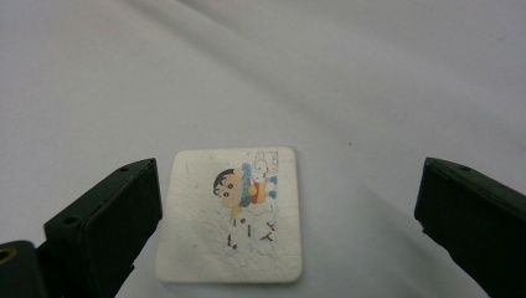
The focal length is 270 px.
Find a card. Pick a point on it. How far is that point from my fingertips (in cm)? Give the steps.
Where the fingertips would meet: at (283, 164), depth ~ 11.2 cm
Card: at (230, 215), depth ~ 11.4 cm
Forward = object depth - fingertip depth = 11.4 - 11.2 = 0.2 cm
Right of the fingertips ~ -2.2 cm
Down from the fingertips ~ 2.2 cm
Straight-line distance = sqrt(forward**2 + right**2 + down**2) = sqrt(0.2**2 + (-2.2)**2 + 2.2**2) = 3.1 cm
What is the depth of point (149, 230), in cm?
8.2
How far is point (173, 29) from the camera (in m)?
0.184
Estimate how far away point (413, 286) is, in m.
0.100
